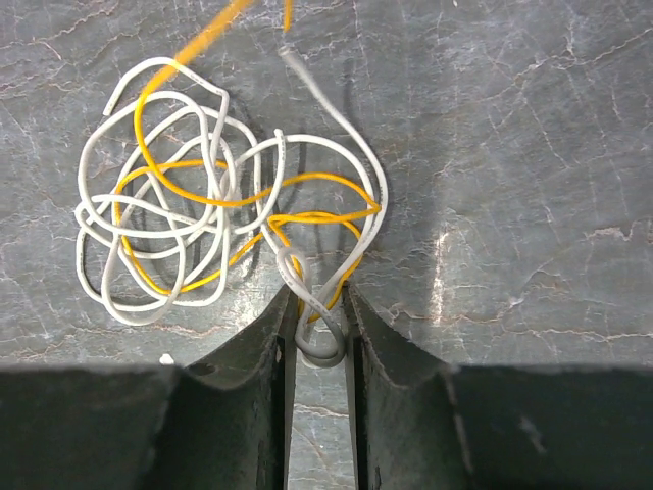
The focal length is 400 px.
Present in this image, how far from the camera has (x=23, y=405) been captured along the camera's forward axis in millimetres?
32

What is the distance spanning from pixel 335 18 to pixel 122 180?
0.115 meters

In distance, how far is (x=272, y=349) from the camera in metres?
0.088

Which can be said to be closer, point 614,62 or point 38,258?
point 614,62

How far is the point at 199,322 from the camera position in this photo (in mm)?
183

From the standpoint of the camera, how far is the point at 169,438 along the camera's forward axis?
0.109ft

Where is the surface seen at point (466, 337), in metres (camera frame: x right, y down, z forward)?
(0.058, 0.038, 0.163)

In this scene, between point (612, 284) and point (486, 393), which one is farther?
point (612, 284)

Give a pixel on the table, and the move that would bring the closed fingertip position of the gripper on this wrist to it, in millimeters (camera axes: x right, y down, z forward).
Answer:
[510, 153], offset (74, -53, 3)

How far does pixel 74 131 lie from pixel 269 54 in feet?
0.320

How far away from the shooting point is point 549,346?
158mm

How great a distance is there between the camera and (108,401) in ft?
0.107

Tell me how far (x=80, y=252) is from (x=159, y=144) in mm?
66

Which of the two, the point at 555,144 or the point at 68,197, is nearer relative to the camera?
the point at 555,144

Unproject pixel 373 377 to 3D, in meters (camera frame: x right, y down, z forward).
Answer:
(0.008, 0.022, 0.068)

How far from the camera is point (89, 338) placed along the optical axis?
0.636 ft

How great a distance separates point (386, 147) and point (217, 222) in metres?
0.078

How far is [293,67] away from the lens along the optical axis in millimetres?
162
